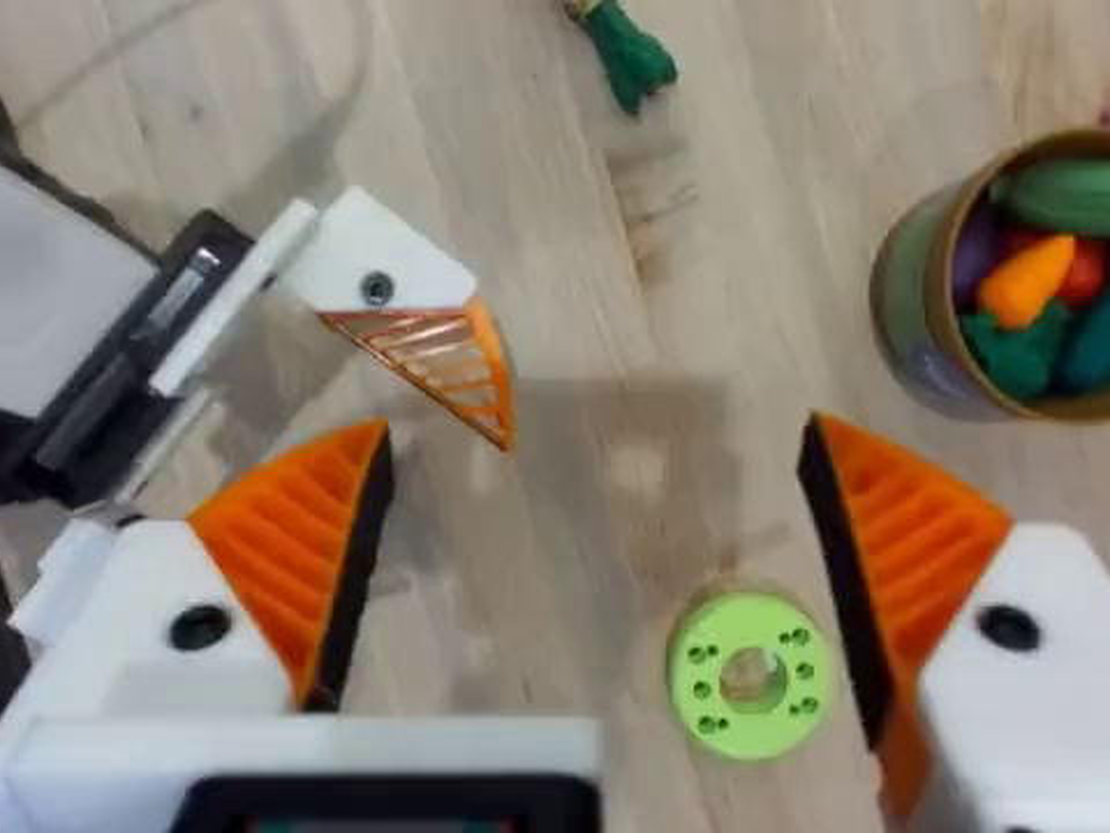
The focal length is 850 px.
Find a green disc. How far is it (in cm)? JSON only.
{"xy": [750, 725], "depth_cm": 45.8}
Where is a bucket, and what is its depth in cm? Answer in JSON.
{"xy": [926, 348], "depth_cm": 41.7}
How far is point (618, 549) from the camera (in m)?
0.469
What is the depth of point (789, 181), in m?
0.473
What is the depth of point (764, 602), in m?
0.459
